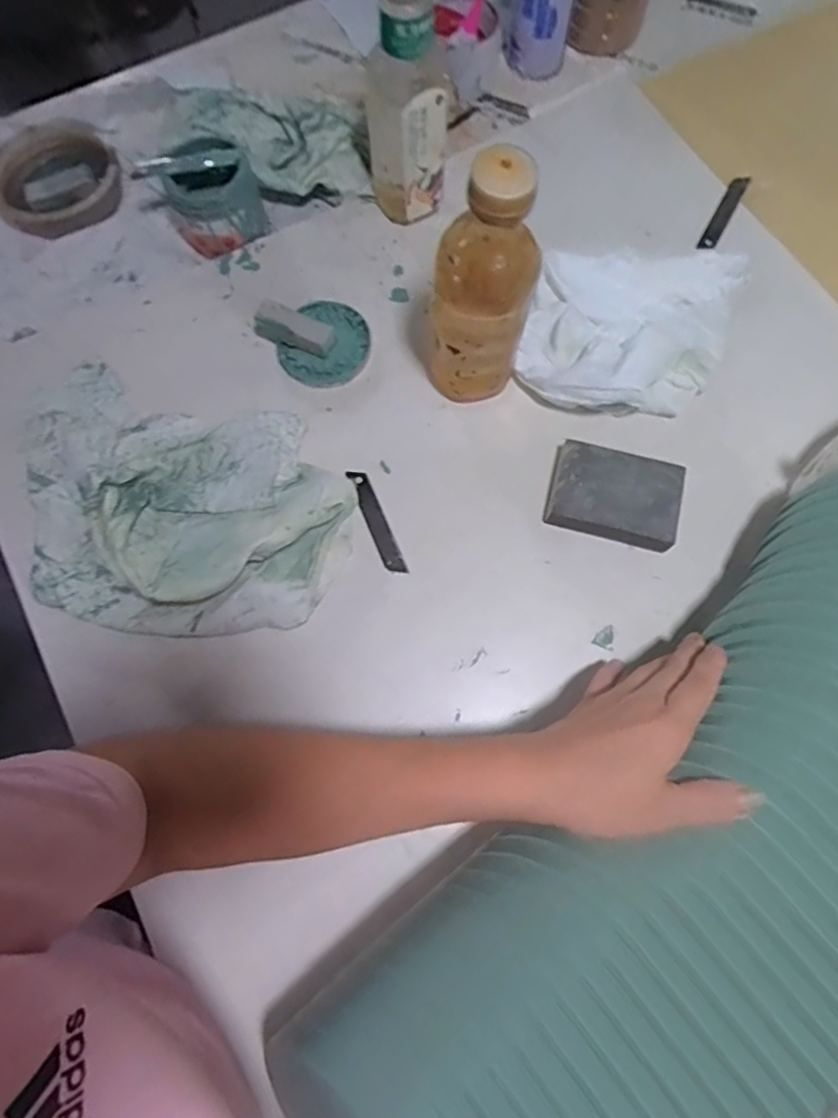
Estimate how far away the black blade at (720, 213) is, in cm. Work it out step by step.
Endpoints: (743, 176), (704, 249)
Physical size ≈ 8.2 cm
Size in the image = √((743 - 704)² + (249 - 176)²) = 83 px
Focal length ≈ 600 px
Depth = focal length × physical size / size in the image = 600 × 8.2 / 83 = 59.3 cm
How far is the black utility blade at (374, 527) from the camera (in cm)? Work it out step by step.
Endpoints: (355, 471), (398, 573)
Physical size ≈ 9.4 cm
Size in the image = √((398 - 355)² + (573 - 471)²) = 111 px
Depth = focal length × physical size / size in the image = 600 × 9.4 / 111 = 50.8 cm
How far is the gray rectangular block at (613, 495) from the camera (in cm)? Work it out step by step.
Endpoints: (550, 480), (680, 511)
Physical size ≈ 11.0 cm
Size in the image = √((680 - 550)² + (511 - 480)²) = 134 px
Depth = focal length × physical size / size in the image = 600 × 11.0 / 134 = 49.3 cm
